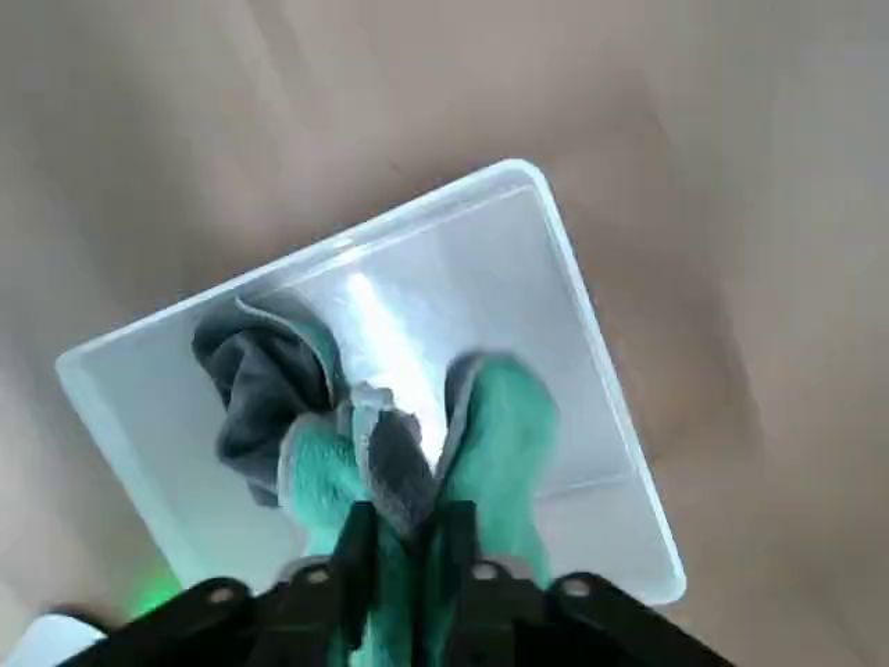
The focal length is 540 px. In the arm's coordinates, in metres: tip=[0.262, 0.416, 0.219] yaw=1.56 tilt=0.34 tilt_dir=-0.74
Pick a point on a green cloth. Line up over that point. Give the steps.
Green cloth: pixel (507, 420)
Where the gripper would land: (416, 523)
Gap right in the image ~ 0.023 m
Gap up in the image ~ 0.024 m
Image right, in the arm's axes = (cos(yaw), sin(yaw)) = (cos(1.56), sin(1.56)) = (0.011, 1.000)
Image up, in the arm's axes = (-sin(yaw), cos(yaw)) = (-1.000, 0.011)
Move = gap right * image right + gap up * image up = 0.023 * (0.011, 1.000) + 0.024 * (-1.000, 0.011) = (-0.024, 0.023) m
New position = tip + move = (0.262, 0.416) + (-0.024, 0.023) = (0.238, 0.439) m
Distance to move = sqrt((-0.024)**2 + 0.023**2) = 0.033 m
Lined up before the move (within 0.02 m)? 0.033 >= 0.02, so no
